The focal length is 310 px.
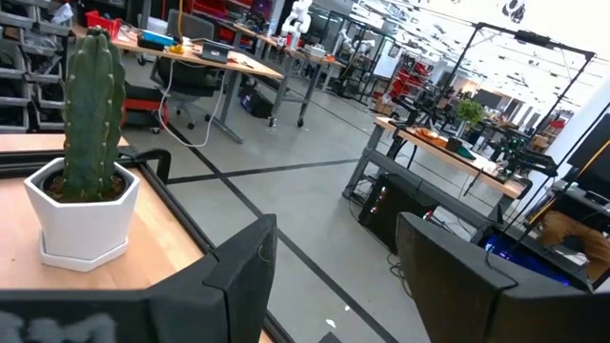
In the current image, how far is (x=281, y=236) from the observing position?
2143mm

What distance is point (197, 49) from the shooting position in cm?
261.9

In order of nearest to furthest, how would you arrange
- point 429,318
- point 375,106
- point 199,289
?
1. point 199,289
2. point 429,318
3. point 375,106

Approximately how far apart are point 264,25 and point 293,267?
3.56 metres

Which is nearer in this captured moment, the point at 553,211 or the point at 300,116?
the point at 553,211

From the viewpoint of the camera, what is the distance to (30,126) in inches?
75.07

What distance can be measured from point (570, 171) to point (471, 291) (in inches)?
98.45

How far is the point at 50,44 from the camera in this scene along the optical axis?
1773 millimetres

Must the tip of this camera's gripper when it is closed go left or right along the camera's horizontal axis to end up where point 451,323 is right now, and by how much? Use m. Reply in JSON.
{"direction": "right", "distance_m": 0.024}

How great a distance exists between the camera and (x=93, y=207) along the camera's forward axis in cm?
43.2

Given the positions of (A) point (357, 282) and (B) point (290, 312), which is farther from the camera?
(A) point (357, 282)

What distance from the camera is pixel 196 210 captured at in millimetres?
2071

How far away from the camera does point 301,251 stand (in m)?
2.08

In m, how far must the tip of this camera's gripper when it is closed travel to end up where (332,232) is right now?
2.33

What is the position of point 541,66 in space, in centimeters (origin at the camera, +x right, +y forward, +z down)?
(244.3, 314.4, -111.4)

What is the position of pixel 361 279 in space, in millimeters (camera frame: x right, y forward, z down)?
(366, 2033, 706)

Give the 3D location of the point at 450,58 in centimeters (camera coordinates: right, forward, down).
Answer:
(203.5, 430.8, -162.6)

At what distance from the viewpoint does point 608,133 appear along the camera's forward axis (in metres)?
1.82

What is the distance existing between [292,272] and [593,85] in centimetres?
378.9

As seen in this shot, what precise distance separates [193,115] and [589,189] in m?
3.48

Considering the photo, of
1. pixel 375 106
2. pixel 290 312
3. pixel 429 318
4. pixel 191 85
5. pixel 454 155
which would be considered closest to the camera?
pixel 429 318

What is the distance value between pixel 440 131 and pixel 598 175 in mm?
1167

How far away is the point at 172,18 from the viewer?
2.81 metres

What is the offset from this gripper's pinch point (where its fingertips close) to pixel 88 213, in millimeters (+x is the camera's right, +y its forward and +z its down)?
(-322, 323, 39)

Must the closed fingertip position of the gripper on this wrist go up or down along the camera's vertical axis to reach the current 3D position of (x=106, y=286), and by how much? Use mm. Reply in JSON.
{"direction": "down", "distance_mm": 158}

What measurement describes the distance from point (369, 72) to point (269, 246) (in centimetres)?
540.2
